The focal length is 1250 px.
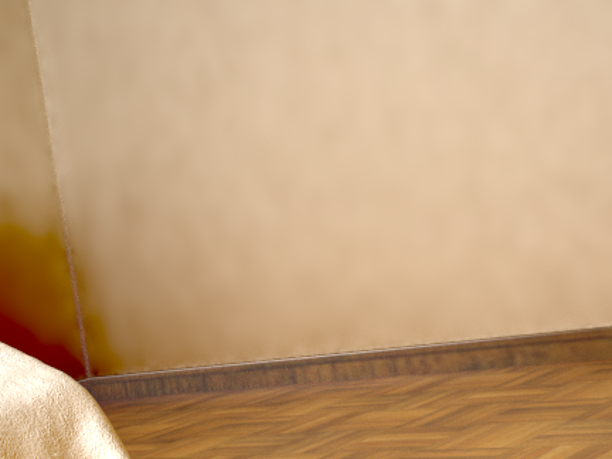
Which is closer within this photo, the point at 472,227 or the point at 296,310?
the point at 472,227

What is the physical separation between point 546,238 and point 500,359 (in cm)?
44

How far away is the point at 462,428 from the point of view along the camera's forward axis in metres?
3.24

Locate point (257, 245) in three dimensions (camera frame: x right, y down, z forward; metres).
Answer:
(-0.19, 0.06, 4.84)

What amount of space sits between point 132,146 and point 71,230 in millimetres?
551

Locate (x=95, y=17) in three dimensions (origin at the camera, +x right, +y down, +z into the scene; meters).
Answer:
(-0.90, -0.90, 5.26)

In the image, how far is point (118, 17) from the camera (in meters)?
5.17

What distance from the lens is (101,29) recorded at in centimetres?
525

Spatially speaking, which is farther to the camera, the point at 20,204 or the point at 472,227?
the point at 20,204

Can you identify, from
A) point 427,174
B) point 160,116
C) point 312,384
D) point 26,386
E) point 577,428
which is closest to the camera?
point 26,386

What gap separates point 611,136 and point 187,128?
180 cm

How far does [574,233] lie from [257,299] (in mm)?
1365

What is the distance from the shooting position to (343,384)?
452 centimetres

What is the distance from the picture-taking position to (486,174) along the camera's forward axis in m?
4.18

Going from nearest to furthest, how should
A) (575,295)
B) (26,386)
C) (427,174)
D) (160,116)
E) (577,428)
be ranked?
(26,386) < (577,428) < (575,295) < (427,174) < (160,116)

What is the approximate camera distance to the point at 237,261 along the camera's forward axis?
4909mm

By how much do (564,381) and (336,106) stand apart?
4.44ft

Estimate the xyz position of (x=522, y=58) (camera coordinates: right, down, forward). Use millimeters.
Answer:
(696, -551, 4041)

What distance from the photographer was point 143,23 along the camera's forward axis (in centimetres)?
509

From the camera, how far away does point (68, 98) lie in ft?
17.8

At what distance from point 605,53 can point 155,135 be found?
1992mm

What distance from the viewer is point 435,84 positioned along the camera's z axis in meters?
4.25

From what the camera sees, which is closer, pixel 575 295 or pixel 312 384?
pixel 575 295
